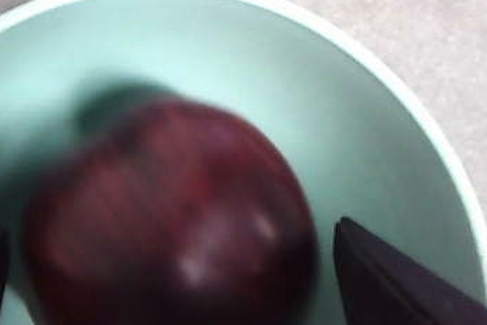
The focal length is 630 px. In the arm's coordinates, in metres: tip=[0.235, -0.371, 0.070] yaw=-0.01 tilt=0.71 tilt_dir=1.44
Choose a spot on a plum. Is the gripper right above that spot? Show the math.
Plum: pixel (170, 246)
Spot straight below the gripper: (178, 239)
Offset right in the picture ≈ -0.003 m
Offset up in the picture ≈ -0.003 m
Picture right, in the arm's axes = (cos(yaw), sin(yaw)) = (cos(-0.01), sin(-0.01)) = (1.000, -0.010)
Picture up, in the arm's axes = (-sin(yaw), cos(yaw)) = (0.010, 1.000)
Move = offset right × picture right + offset up × picture up = -0.003 × (1.000, -0.010) + (-0.003) × (0.010, 1.000) = (-0.003, -0.003) m
Goal = tip + move = (0.235, -0.371) + (-0.003, -0.003) = (0.232, -0.374) m
Distance to move = √((-0.003)² + (-0.003)²) = 0.004 m
Lined up (within 0.02 m)? 0.004 < 0.02, so yes
